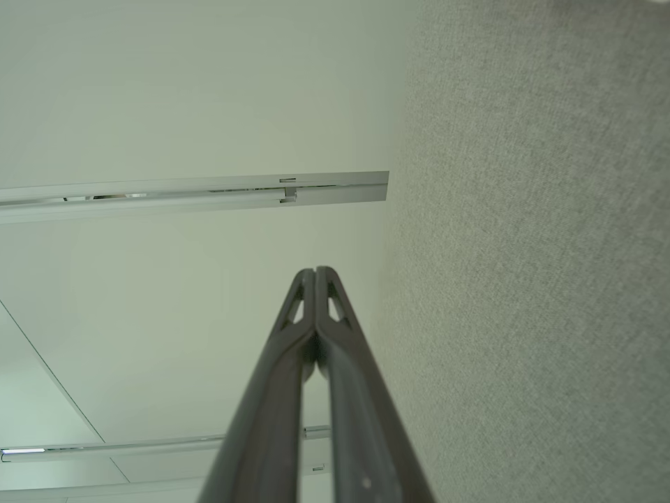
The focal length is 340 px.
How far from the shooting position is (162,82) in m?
0.551

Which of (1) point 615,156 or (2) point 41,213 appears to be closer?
(1) point 615,156

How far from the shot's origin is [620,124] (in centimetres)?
13.1

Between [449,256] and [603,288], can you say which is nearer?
[603,288]

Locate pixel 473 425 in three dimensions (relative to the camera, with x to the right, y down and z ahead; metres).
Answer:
(0.095, 0.119, 0.243)

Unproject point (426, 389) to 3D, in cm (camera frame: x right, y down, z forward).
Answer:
(8.3, 12.5, 32.0)

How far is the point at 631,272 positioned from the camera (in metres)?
0.131

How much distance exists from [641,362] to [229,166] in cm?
64.4

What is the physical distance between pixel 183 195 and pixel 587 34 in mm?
659

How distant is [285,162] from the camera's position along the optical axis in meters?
0.669

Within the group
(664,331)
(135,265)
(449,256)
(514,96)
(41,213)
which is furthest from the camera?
(135,265)

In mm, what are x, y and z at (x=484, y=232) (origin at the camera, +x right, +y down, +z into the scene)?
(91, -12, 218)

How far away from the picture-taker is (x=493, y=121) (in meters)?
0.204

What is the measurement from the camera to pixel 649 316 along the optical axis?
0.126m

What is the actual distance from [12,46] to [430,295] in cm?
71.8

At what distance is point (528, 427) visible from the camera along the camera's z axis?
19.0 cm

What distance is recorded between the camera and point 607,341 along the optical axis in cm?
14.3

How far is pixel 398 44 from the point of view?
599mm

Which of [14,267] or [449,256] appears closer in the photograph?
[449,256]

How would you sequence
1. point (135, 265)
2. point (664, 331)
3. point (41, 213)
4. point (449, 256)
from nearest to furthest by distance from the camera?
1. point (664, 331)
2. point (449, 256)
3. point (41, 213)
4. point (135, 265)

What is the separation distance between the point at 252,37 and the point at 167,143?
0.239m

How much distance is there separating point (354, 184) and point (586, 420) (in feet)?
2.008

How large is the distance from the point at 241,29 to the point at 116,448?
1.262 metres
